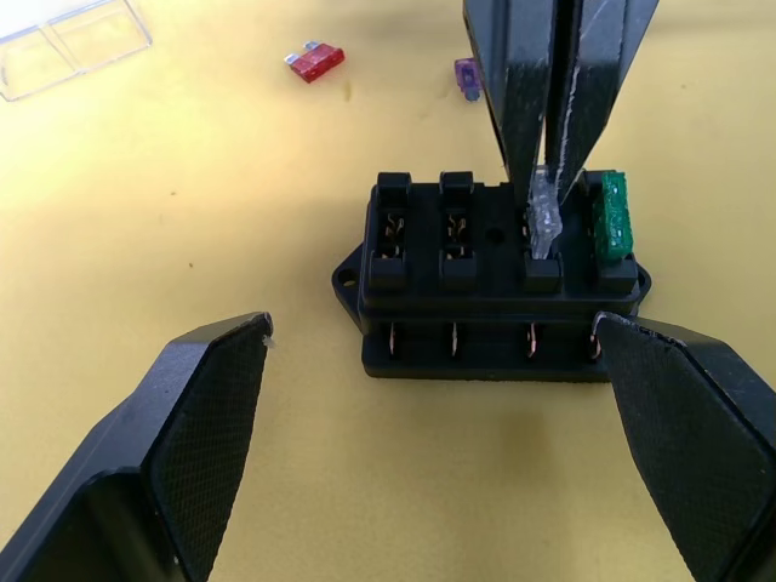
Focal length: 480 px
Turn the image a quarter turn counterclockwise. Which of the green fuse located at (612, 233) or the purple fuse located at (467, 75) would then be further left?
a: the purple fuse
b: the green fuse
Answer: a
Ranking the objects by how close they appear to the image's bottom edge, closest first, does the green fuse located at (612, 233) rank above the red fuse located at (321, 57)?
a: no
b: yes
Answer: b
From the viewpoint of someone facing the lens, which side is the red fuse located at (321, 57) on when compared to the purple fuse located at (467, 75), right or left?
a: right
b: left
Answer: a
If I stand where the camera is, which way do I move my hand to go from the green fuse located at (612, 233) to the red fuse located at (321, 57), right or left?
a: left
b: right
Answer: a
Numbering the items starting from the image's left edge, which gets number 1, the green fuse located at (612, 233) or the purple fuse located at (467, 75)?
a: the green fuse
b: the purple fuse
Answer: b
